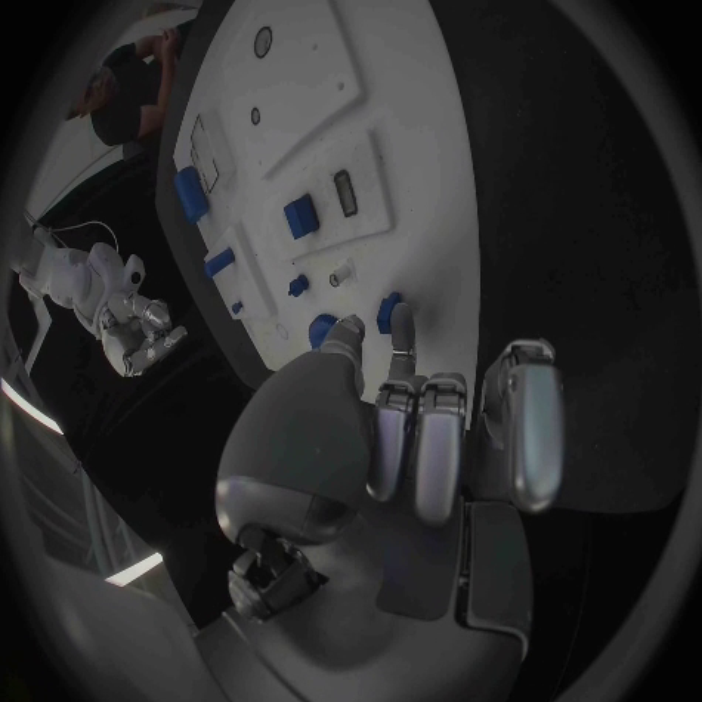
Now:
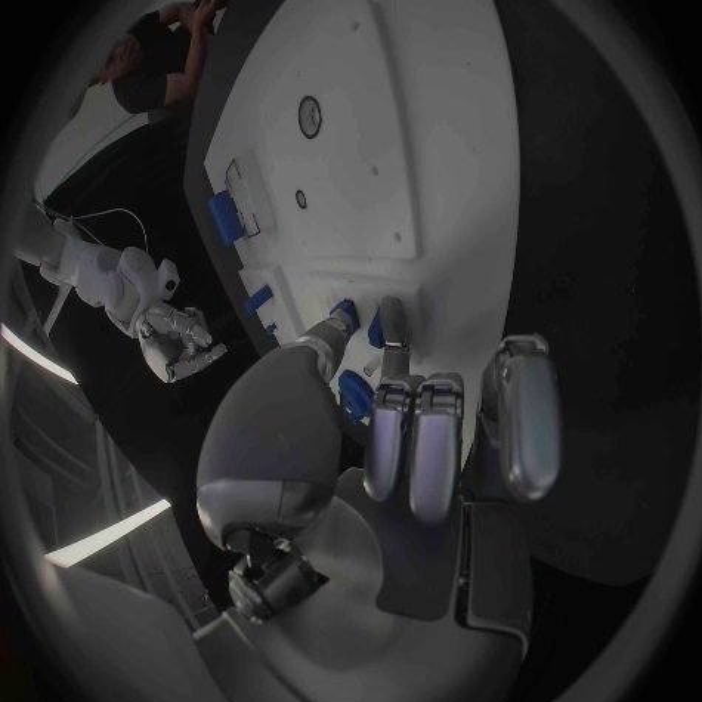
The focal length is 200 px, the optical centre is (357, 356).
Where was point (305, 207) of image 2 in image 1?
[259, 122]
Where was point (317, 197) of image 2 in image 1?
[269, 104]
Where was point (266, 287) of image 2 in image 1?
[228, 250]
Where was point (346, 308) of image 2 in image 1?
[301, 198]
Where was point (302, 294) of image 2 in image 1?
[262, 241]
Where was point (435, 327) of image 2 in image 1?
[399, 174]
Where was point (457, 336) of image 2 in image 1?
[424, 170]
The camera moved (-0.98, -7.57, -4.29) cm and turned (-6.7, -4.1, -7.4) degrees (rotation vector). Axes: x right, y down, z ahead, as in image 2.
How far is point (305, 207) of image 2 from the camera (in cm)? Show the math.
Same point in image 1: (259, 122)
Lens distortion: too large to triangulate
Depth: about 13.3 cm
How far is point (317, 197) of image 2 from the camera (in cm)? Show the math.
Same point in image 1: (269, 104)
Lens distortion: too large to triangulate
Depth: about 12.1 cm
